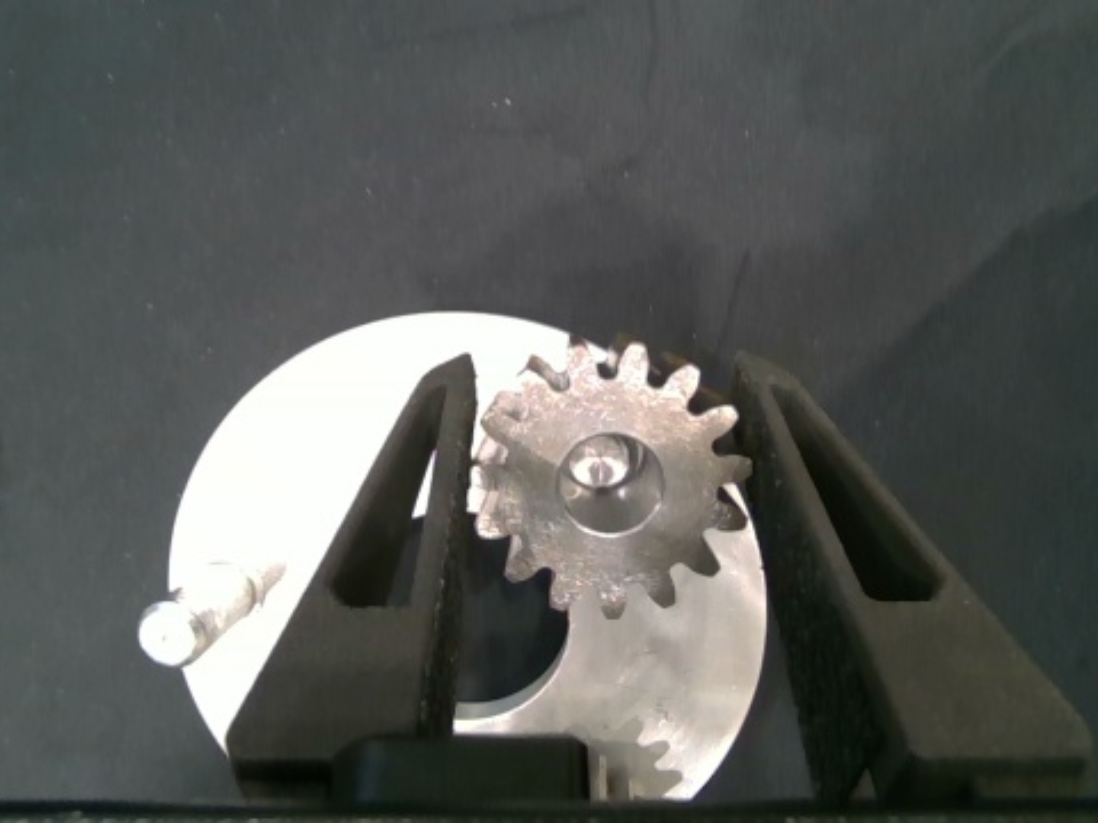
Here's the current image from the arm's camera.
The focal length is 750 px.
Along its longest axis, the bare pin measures 0.03 meters.
